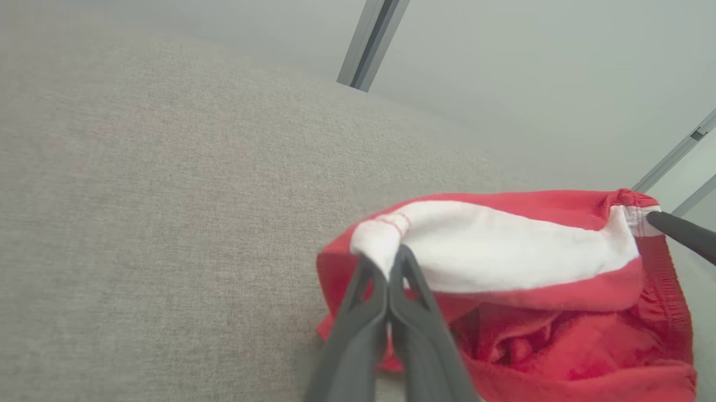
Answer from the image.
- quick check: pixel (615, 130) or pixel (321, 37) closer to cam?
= pixel (321, 37)
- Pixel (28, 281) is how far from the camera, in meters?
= 0.131
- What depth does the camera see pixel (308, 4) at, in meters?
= 0.611
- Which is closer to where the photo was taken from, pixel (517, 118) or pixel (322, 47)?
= pixel (322, 47)
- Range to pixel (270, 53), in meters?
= 0.645
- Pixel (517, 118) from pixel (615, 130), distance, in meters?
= 0.317
